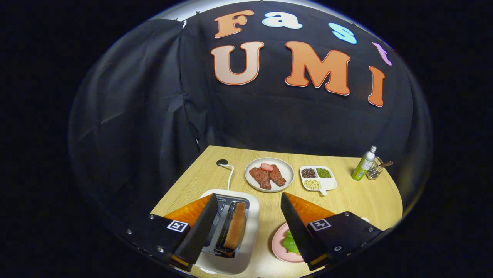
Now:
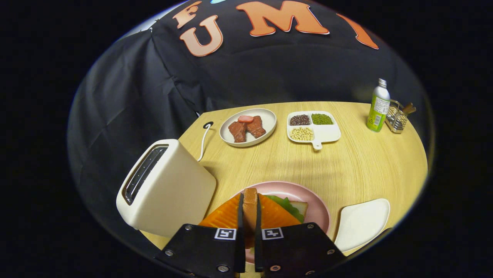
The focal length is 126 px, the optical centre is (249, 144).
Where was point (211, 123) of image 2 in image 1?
[224, 161]
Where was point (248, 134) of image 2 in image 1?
[271, 182]
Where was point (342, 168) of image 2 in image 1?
[339, 207]
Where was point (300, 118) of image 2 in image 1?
[309, 171]
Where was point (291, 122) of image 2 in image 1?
[303, 175]
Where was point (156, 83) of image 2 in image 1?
[167, 95]
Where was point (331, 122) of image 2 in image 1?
[330, 175]
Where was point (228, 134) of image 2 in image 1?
[251, 178]
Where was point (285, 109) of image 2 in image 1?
[294, 161]
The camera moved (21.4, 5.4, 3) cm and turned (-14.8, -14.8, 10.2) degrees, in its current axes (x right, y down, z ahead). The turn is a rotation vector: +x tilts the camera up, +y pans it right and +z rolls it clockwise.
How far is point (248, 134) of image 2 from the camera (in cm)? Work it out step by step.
In image 1: (271, 182)
Lens distortion: too large to triangulate
Depth ≈ 41.0 cm
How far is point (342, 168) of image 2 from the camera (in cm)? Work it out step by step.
In image 1: (339, 207)
Lens distortion: too large to triangulate
Depth ≈ 23.2 cm
